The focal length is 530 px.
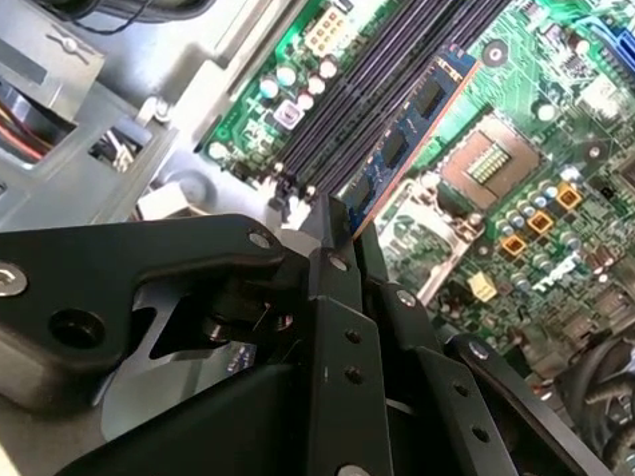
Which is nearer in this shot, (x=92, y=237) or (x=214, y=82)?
(x=92, y=237)

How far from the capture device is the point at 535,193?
0.276 meters

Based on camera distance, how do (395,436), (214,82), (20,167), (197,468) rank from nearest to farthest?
(197,468)
(395,436)
(20,167)
(214,82)

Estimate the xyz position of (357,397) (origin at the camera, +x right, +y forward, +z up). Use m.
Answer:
(0.006, 0.076, -0.023)

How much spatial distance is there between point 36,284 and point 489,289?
26.4 cm

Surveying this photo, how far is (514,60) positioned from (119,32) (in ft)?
0.605

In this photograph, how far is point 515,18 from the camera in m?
0.234

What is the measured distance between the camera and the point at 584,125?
26.0 cm

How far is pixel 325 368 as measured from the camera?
79 millimetres

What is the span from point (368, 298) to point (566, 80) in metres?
0.186

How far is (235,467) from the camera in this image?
0.213ft

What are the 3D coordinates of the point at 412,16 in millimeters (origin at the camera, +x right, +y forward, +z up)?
(41, 229, 96)

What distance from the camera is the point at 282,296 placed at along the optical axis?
0.361 feet

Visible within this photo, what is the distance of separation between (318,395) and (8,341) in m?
0.039

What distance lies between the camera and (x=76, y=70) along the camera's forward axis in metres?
0.203

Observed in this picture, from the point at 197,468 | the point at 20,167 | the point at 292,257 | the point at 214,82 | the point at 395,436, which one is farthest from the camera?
the point at 214,82

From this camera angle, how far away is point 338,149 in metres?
0.260

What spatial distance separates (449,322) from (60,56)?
9.79 inches

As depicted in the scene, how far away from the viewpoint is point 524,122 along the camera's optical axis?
0.849 feet

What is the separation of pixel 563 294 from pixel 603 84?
12.5 centimetres

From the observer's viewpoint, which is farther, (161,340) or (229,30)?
(229,30)

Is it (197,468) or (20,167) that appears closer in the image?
(197,468)

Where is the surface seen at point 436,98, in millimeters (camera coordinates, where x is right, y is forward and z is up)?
(33, 147, 39)
